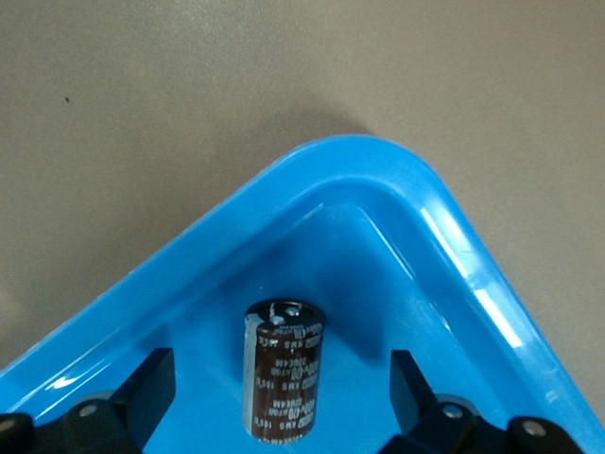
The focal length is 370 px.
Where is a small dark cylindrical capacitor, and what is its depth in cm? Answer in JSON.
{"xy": [285, 328], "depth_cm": 12.6}
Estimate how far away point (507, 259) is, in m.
0.15
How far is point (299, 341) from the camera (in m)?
0.12
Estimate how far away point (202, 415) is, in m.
0.16
